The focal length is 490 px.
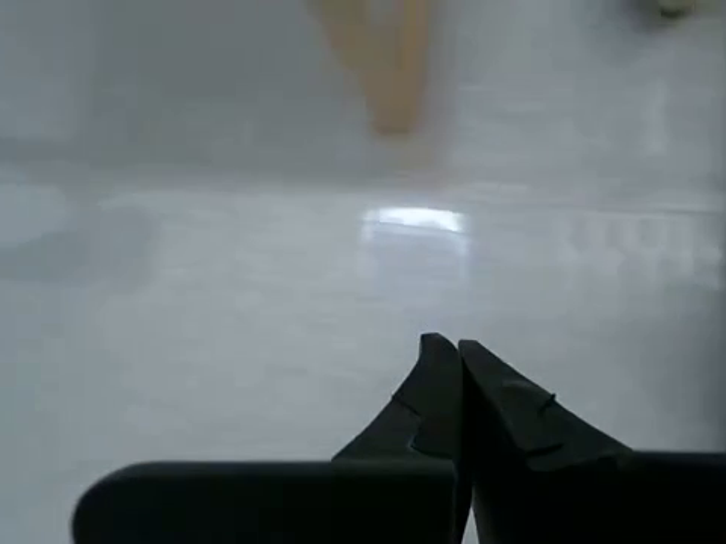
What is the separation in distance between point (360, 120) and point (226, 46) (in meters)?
0.12

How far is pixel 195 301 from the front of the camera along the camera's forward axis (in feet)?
1.10

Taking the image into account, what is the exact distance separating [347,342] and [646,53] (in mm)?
252

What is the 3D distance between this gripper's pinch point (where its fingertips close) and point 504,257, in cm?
18.7

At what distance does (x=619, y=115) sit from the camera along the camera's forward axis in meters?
0.27

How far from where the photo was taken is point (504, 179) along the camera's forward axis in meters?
0.29

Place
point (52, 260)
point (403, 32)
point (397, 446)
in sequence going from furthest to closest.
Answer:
1. point (52, 260)
2. point (403, 32)
3. point (397, 446)

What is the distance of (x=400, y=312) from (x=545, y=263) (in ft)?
0.30

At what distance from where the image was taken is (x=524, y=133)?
28.7 centimetres

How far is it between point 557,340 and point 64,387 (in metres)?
0.33

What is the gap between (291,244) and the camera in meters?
0.32

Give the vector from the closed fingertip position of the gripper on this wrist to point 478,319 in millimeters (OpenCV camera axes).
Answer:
(47, 10, 174)

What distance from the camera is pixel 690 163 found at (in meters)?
0.26

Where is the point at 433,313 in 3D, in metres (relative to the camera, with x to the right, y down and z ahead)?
(0.043, 0.025, 0.290)

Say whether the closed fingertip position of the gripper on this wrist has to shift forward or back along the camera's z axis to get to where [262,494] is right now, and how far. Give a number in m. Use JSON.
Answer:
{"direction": "back", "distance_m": 0.074}

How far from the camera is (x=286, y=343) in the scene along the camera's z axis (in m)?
0.31

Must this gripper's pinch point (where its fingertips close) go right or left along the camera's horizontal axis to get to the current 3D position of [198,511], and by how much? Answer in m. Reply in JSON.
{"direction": "left", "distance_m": 0.033}

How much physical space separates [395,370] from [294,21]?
0.811ft

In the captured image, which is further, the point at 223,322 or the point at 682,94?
the point at 223,322

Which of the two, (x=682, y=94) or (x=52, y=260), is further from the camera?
(x=52, y=260)

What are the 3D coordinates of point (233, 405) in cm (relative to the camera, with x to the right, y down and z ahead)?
(-8.2, 8.6, 31.8)

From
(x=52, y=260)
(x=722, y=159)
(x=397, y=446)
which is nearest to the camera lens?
(x=397, y=446)

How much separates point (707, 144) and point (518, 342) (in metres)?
0.16

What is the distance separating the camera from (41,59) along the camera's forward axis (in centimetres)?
39.5

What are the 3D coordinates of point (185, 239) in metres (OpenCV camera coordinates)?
(-0.120, -0.022, 0.343)

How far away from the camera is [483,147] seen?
293 millimetres
